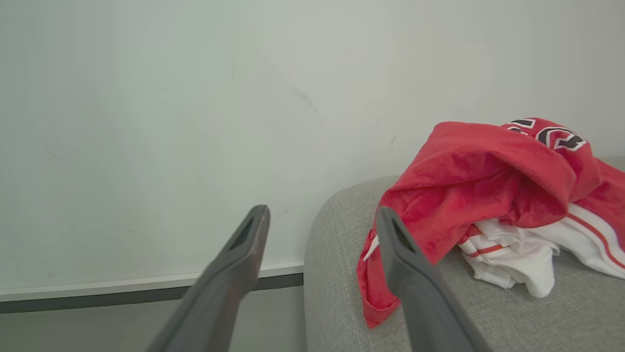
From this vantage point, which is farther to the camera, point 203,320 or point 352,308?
point 352,308

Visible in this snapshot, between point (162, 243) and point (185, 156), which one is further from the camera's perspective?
point (162, 243)

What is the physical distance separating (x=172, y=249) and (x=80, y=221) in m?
0.168

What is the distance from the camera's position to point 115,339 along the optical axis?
529mm

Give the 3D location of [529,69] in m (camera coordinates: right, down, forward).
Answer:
(0.381, -0.189, 0.463)

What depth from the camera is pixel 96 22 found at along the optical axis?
15.38 inches

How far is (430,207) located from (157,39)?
1.409ft

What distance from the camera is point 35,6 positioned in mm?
374

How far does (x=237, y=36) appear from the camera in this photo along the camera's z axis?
41.5cm

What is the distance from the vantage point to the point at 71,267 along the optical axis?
1.826ft

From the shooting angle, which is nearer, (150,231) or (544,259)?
(544,259)

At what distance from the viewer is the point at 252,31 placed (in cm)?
41.3

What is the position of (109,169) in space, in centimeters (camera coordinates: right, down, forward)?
(-34.9, -1.0, 48.0)

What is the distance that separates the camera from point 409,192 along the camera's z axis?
21.9cm

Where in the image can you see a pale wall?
(193,114)

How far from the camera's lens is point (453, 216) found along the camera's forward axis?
7.08 inches

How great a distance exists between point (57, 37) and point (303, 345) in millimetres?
635

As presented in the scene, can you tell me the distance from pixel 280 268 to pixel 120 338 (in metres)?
0.345
